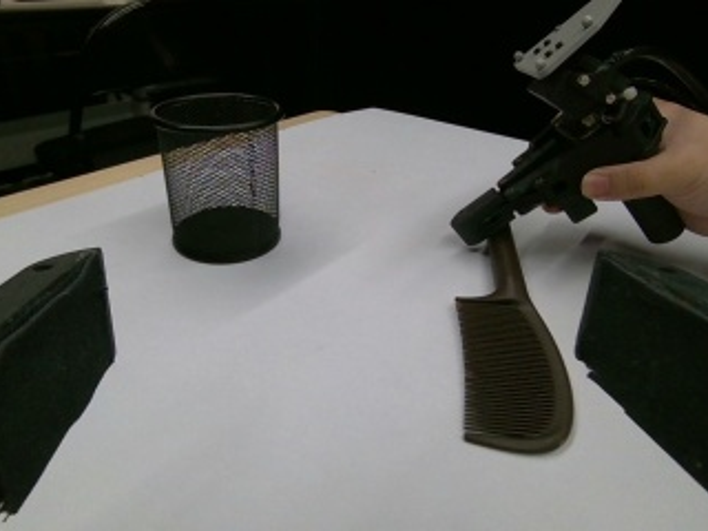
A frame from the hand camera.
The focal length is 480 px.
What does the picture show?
A hand uses a black gripping tool on the handle of a brown comb, on a white table with a black mesh cup.
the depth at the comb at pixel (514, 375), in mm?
257 mm.
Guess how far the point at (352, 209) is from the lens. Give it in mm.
426 mm.
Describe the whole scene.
A white-covered table holds a black mesh cup on the left and a brown comb on the right. A hand at the right edge holds a black mechanical tool whose tip is at the comb's handle. Two dark gripper jaws frame the view, and the background is mostly dark.
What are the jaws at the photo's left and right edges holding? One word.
Nothing
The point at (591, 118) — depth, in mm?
310 mm.
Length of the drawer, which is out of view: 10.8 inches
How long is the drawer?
The drawer is 10.8 inches long.
